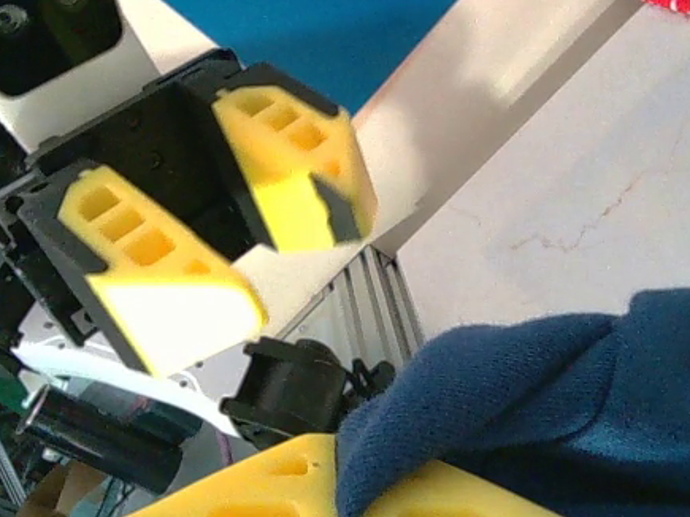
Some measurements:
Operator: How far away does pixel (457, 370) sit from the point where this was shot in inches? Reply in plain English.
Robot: Close to 3.3 in.
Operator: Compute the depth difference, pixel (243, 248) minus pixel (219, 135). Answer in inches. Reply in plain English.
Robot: Pixel (243, 248) sits 1.3 in further back.
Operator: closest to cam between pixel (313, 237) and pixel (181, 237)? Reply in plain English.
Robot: Pixel (181, 237), it seems.
